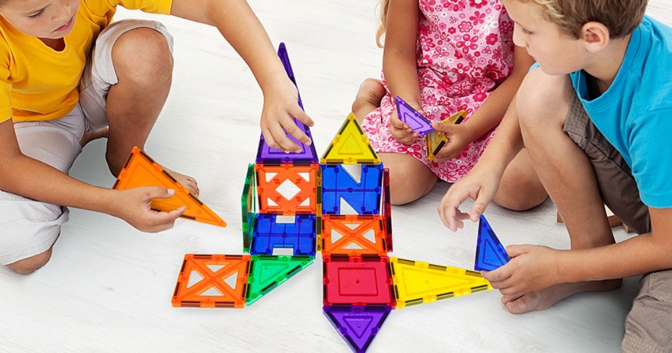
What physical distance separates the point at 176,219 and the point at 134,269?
4.9 inches

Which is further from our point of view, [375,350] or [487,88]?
[487,88]

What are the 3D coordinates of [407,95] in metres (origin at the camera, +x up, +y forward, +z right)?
(0.15, 1.24, 0.13)

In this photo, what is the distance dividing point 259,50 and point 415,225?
0.41 metres

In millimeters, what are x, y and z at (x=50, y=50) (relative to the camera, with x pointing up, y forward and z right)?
(203, 1072, -458)

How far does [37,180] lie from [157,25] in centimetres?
36

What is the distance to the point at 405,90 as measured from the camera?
125cm

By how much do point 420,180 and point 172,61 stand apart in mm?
501

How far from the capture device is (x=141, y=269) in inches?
43.6

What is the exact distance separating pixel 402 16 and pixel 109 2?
0.52 metres

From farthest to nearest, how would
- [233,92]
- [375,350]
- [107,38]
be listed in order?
[233,92], [107,38], [375,350]

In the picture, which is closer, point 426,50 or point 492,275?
point 492,275

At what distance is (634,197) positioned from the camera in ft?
3.15

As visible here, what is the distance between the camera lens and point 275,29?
172cm

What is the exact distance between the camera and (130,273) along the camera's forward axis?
1.10 metres

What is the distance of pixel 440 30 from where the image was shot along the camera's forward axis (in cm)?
126

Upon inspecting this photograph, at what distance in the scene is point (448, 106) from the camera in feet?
4.19

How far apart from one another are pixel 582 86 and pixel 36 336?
2.84ft

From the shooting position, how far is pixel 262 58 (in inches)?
41.3

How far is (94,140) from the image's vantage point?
1.37 meters

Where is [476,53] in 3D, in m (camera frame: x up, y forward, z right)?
(0.23, 1.24, 0.26)

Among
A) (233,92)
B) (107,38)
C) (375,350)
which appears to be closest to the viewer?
(375,350)
